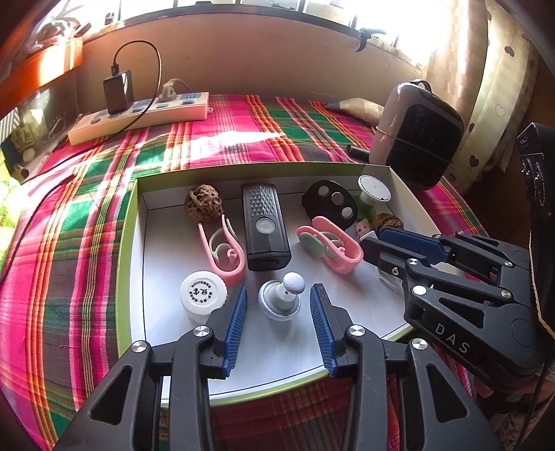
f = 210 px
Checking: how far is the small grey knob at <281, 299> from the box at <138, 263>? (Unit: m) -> Somewhere around 0.095 m.
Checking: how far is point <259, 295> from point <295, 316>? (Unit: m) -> Somewhere around 0.029 m.
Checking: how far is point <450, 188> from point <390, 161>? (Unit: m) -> Somewhere around 0.221 m.
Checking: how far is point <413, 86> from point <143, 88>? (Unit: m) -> Somewhere around 0.514 m.
